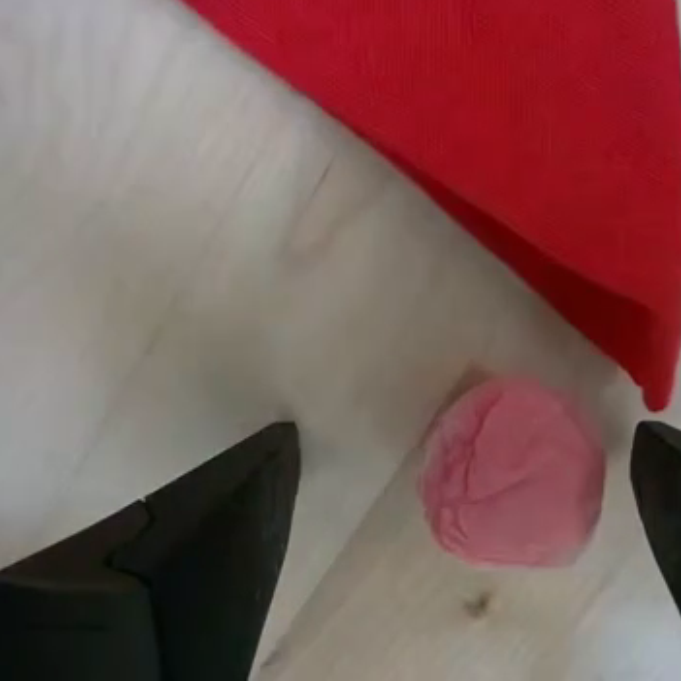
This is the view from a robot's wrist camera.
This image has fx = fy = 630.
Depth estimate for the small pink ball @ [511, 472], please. 3.7 inches
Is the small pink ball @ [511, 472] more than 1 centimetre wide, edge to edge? yes
